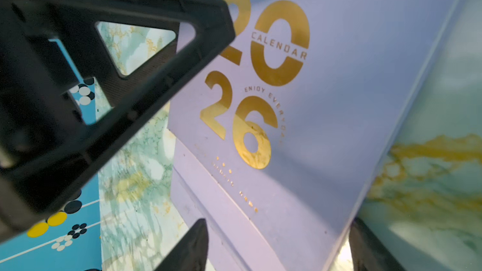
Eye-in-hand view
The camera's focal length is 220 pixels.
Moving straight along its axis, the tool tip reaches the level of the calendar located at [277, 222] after 0.7 in.
